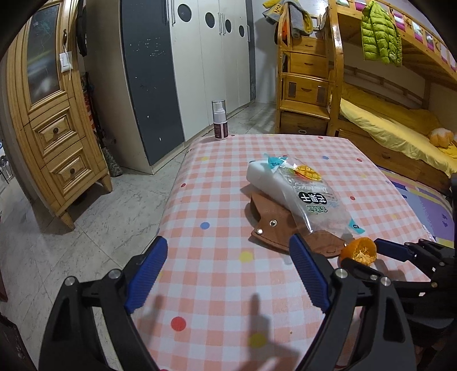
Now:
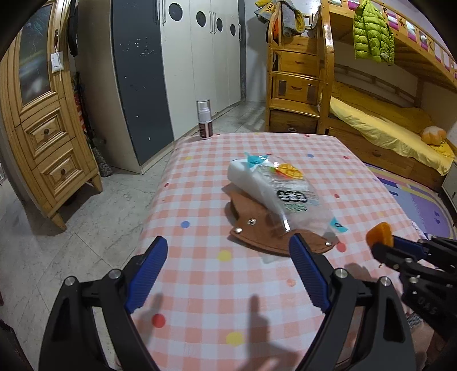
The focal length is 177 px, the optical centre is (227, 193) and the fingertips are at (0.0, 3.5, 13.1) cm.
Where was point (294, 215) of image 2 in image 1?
[315, 216]
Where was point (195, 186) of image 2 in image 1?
[213, 187]
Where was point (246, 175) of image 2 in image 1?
[266, 176]
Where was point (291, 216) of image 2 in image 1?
[312, 217]
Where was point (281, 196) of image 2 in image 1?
[303, 198]
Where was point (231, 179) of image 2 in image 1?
[250, 180]
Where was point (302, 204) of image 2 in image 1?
[322, 206]
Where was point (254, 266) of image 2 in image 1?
[276, 267]
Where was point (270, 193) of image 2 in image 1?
[292, 194]
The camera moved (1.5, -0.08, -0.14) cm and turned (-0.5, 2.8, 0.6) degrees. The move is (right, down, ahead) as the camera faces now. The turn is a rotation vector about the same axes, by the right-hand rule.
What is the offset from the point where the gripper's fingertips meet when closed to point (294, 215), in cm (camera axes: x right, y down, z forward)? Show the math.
In image 1: (315, 216)
Lens distortion: too large to triangulate
Estimated depth ≈ 16.7 cm
Right of the camera ≈ 6.6 cm
Down from the camera ≈ 2.2 cm
From the fingertips = (right, down, depth) − fingertips = (6.6, 2.2, 16.7) − (0.0, 3.5, 13.1) = (6.6, -1.3, 3.6) cm
Between the fingers? no
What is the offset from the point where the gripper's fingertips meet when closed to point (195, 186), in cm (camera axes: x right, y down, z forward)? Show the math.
In image 1: (213, 187)
Lens distortion: small
Without the rotation = (213, 187) rotated by (0.5, -2.8, -0.6) degrees = (204, 186)
Disparity in x = 204 − 195 = 9 px, too small to triangulate
Estimated depth ≈ 27.3 cm
Right of the camera ≈ -5.1 cm
Down from the camera ≈ -1.0 cm
From the fingertips = (right, down, depth) − fingertips = (-5.1, -1.0, 27.3) − (0.0, 3.5, 13.1) = (-5.1, -4.5, 14.2) cm
Between the fingers? no
